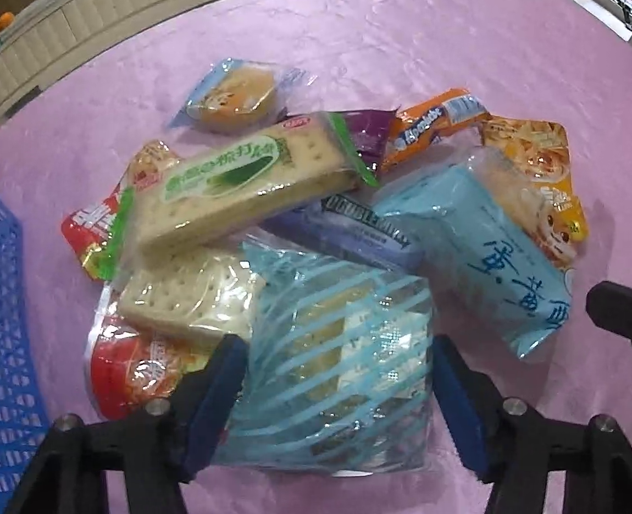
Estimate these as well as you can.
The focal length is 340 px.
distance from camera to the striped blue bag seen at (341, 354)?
8.7 centimetres

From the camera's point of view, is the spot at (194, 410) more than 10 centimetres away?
no

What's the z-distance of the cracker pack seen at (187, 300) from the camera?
11.2 centimetres

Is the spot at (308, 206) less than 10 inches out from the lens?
yes

